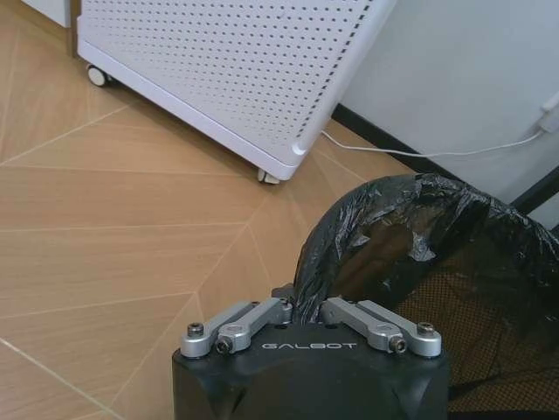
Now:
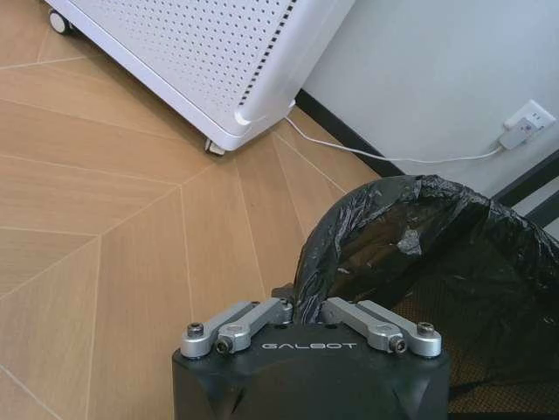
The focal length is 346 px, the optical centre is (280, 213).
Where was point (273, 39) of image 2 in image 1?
[331, 73]
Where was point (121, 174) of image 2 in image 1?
[194, 223]
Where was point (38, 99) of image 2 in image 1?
[101, 161]
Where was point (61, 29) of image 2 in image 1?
[100, 82]
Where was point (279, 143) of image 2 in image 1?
[321, 158]
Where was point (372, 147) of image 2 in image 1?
[407, 146]
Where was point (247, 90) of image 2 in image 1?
[304, 123]
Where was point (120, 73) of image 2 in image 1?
[162, 115]
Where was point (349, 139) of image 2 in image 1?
[382, 140]
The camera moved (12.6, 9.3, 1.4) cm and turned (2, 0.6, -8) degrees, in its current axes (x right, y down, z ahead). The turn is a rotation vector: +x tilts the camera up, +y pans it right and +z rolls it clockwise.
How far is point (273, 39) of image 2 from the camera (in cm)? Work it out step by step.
In image 1: (331, 73)
Lens distortion: small
Without the rotation = (331, 73) rotated by (-2, -0.6, 8) degrees = (345, 95)
Shift in x = 345 - 273 = 72 px
Pixels from centre = 345 - 280 = 65 px
Depth = (focal length * move right - pixels from centre * move ahead) / shift = (346 * 12.6 - 65 * 1.4) / 72 = (4359.6 - 91) / 72 = 4268.6 / 72 = 59.3 cm
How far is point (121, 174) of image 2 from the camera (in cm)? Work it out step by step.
In image 1: (194, 223)
Lens distortion: small
Without the rotation = (194, 223) rotated by (-2, -0.6, 8) degrees = (189, 223)
Shift in x = 189 - 121 = 68 px
Pixels from centre = 189 - 280 = -91 px
Depth = (focal length * move right - pixels from centre * move ahead) / shift = (346 * 12.6 - (-91) * 1.4) / 68 = (4359.6 - (-127.4)) / 68 = 4487 / 68 = 66.0 cm
